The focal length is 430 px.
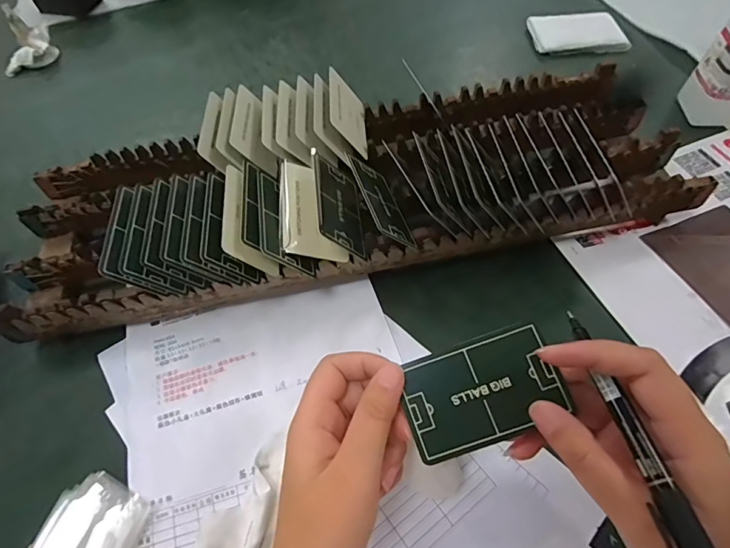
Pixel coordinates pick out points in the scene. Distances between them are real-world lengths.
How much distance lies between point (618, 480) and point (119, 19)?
2.703 ft

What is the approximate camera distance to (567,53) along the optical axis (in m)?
0.546

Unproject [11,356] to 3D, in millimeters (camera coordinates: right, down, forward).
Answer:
(-298, 70, 352)

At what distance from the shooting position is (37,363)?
350mm

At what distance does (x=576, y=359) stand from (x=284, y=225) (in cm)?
21.2

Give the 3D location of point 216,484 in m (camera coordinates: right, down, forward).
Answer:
(-0.103, 0.146, 0.297)

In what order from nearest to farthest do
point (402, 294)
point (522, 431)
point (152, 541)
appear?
1. point (522, 431)
2. point (152, 541)
3. point (402, 294)

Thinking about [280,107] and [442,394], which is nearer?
[442,394]

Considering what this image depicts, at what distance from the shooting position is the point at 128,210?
1.061 ft

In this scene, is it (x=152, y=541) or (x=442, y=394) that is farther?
(x=152, y=541)

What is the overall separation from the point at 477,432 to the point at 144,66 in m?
0.616

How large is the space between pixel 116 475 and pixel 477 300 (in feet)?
0.997

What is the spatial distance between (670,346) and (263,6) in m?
0.674

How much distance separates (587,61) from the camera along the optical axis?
0.546 metres

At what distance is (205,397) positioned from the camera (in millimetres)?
330

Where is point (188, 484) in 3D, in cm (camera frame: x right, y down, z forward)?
(-12.4, 14.7, 29.8)

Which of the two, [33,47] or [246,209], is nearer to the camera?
[246,209]

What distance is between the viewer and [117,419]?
32.4cm

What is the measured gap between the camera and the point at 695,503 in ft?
0.629

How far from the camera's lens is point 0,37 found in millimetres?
634

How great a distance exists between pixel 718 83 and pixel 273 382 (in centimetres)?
49.7

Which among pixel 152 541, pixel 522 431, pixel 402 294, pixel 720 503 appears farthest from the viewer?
pixel 402 294

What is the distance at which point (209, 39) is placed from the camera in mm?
601
